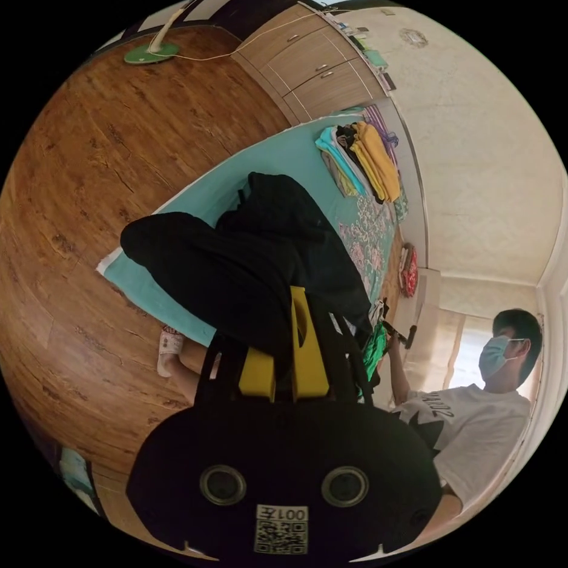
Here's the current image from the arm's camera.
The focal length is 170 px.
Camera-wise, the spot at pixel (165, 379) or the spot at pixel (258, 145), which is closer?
spot at pixel (258, 145)

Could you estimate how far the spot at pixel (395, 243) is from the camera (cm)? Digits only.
145.8

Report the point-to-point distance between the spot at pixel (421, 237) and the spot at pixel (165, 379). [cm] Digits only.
255.0

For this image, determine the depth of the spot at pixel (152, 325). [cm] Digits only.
57.5

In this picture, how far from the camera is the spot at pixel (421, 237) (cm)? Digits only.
154.7

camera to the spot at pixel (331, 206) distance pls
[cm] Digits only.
56.5

